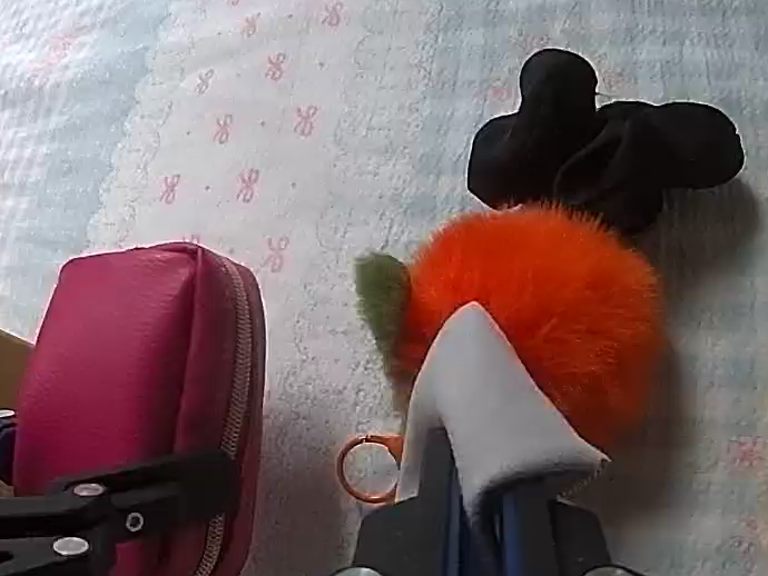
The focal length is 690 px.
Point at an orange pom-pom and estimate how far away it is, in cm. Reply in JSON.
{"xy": [573, 298], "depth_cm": 15.8}
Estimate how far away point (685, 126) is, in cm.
18.4
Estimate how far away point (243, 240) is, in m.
0.266
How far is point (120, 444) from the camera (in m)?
0.148
